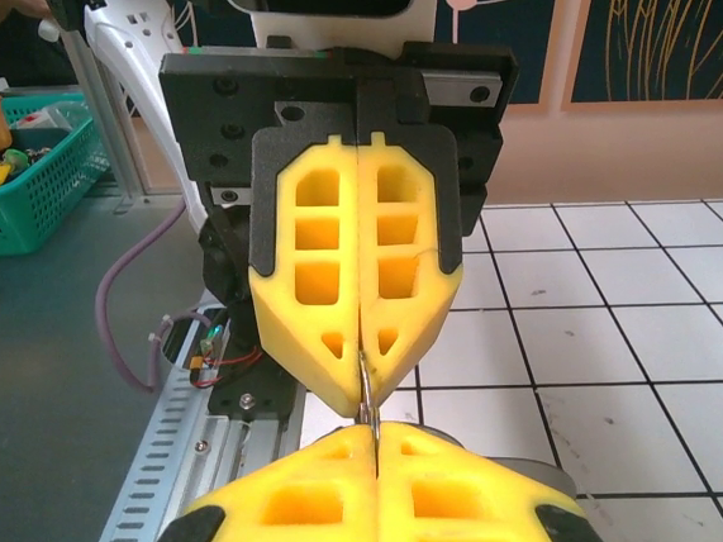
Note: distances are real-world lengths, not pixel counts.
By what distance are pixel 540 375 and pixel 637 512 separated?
12.8 cm

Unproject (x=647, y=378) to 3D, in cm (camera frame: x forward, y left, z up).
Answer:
(43.3, -25.1, -9.4)

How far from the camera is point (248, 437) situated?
0.408m

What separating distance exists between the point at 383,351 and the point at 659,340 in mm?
447

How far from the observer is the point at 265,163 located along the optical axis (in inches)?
4.87

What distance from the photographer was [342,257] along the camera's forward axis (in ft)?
0.385

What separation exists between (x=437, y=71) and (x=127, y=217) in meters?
0.642

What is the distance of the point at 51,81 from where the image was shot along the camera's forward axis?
116.9 centimetres

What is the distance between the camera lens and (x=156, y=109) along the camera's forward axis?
1.297 ft

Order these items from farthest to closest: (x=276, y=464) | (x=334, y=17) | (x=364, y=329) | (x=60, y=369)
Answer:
(x=60, y=369)
(x=334, y=17)
(x=364, y=329)
(x=276, y=464)

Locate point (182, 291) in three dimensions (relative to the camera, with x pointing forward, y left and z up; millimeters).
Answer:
(556, 198, -23)

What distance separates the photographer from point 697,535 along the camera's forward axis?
1.075 feet

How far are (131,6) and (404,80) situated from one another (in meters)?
0.363

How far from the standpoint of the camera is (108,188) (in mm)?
759

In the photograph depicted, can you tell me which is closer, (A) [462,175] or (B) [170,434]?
(A) [462,175]

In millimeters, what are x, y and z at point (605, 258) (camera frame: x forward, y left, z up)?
(568, -280, 14)

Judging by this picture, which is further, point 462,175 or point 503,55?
point 462,175

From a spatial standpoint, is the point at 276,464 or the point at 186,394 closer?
the point at 276,464

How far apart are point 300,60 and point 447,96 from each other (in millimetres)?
46

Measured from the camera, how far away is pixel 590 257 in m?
0.572

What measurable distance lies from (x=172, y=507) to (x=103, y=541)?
4.8 cm

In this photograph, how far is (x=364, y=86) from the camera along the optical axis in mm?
134

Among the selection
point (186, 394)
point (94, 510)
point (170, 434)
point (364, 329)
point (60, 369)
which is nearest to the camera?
point (364, 329)
